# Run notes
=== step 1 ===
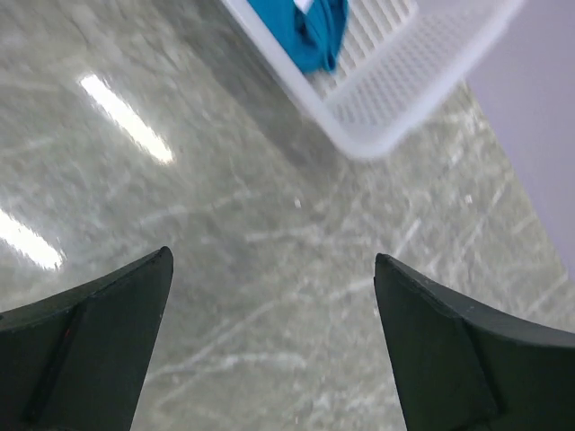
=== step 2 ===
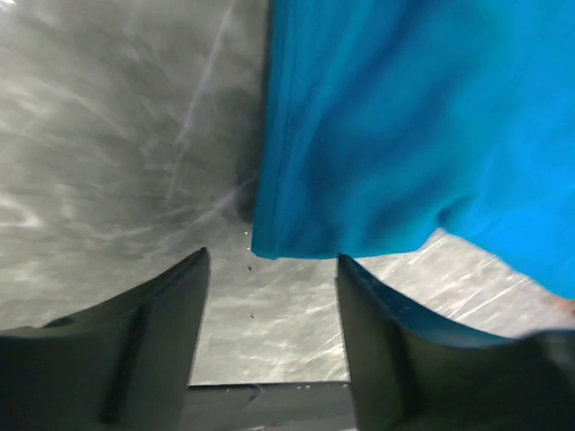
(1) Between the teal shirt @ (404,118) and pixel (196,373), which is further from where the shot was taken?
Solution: pixel (196,373)
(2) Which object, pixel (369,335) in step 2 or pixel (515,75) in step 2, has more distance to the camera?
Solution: pixel (515,75) in step 2
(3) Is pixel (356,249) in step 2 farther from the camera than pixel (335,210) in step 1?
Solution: no
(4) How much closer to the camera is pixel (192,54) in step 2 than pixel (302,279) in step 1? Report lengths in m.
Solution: 0.284 m
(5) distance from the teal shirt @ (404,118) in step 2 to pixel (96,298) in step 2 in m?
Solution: 0.154 m
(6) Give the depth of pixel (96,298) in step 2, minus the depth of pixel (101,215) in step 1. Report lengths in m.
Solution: -0.145 m
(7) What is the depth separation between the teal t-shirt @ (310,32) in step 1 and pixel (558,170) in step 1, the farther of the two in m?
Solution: 0.141 m
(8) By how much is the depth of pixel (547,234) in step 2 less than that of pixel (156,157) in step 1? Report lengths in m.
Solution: 0.056 m
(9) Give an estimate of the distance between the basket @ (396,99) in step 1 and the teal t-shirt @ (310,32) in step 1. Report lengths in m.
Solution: 0.097 m
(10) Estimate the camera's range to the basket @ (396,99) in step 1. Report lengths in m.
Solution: 0.314 m
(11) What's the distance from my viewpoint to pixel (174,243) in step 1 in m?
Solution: 0.328 m
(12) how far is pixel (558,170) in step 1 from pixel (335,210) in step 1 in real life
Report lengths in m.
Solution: 0.311 m
